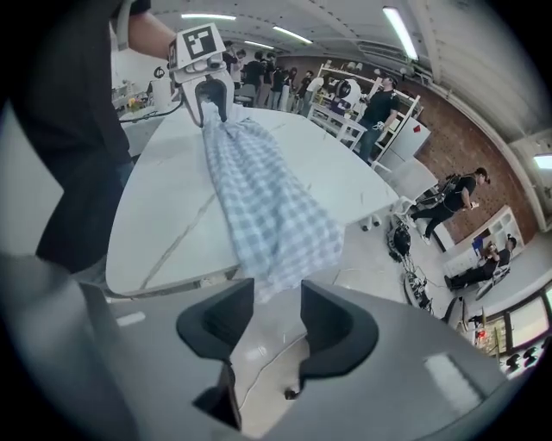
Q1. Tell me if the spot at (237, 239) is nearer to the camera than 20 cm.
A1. yes

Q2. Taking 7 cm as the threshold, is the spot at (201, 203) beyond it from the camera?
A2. yes

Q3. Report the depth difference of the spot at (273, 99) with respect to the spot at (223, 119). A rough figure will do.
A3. 306 cm

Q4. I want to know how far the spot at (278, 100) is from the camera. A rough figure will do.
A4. 343 cm

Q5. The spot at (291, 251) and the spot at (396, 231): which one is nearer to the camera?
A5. the spot at (291, 251)

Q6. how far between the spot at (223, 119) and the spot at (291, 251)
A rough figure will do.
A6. 30 cm

